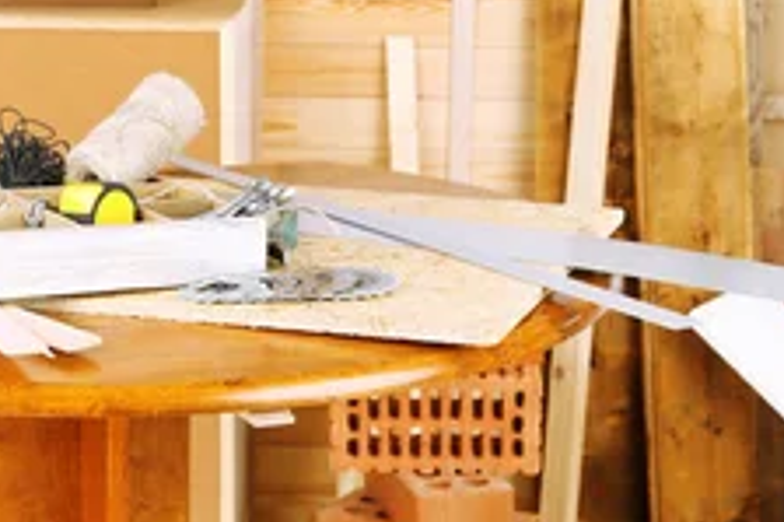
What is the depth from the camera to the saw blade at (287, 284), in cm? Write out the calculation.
Opposite edges: (180, 292), (393, 284)
True span across the view ≈ 21.4 cm
Span in pixels = √((393 - 180)² + (292 - 284)²) = 213 px
Focal length ≈ 2350 px
Depth = focal length · true span / span in pixels = 2350 · 21.4 / 213 = 236.1 cm
